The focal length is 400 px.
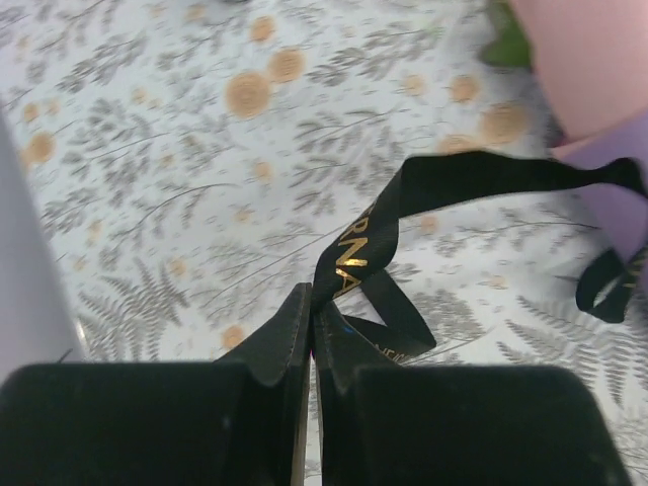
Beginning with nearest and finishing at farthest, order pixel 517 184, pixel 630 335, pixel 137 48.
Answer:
pixel 517 184
pixel 630 335
pixel 137 48

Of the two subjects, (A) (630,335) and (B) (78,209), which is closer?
(A) (630,335)

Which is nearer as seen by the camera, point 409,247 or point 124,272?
point 409,247

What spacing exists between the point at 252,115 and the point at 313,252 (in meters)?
0.13

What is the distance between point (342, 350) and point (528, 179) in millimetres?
164

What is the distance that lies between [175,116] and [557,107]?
0.30 m

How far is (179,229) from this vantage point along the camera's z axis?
1.167 feet

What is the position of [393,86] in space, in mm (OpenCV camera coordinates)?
(60, -125, 309)

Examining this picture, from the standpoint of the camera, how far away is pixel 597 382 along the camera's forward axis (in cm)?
27.9

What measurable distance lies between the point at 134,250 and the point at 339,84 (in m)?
0.24

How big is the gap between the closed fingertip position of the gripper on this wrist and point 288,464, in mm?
85

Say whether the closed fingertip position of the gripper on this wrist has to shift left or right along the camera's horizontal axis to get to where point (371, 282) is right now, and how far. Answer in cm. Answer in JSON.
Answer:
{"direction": "right", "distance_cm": 4.4}

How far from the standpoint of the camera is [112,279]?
0.37m

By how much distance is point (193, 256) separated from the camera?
1.158 feet

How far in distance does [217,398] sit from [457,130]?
12.07 inches

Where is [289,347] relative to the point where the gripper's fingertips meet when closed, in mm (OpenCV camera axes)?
(-4, 4, -63)

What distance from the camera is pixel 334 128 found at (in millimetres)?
321

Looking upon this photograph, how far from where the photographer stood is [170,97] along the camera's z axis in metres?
0.36

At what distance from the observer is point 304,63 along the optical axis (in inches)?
12.81

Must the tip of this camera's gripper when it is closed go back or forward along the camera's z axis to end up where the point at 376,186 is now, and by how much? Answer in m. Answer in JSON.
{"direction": "forward", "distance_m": 0.164}

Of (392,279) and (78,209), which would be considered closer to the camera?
(392,279)

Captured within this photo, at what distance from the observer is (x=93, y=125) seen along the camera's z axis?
1.233 feet

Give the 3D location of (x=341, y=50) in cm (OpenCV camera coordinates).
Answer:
(2.1, -15.8, 31.8)

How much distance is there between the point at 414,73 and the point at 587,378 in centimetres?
25.8

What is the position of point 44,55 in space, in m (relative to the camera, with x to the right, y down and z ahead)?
(-0.269, -0.189, 0.388)

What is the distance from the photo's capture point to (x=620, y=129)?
209mm

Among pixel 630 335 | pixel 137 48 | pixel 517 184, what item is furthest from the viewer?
pixel 137 48
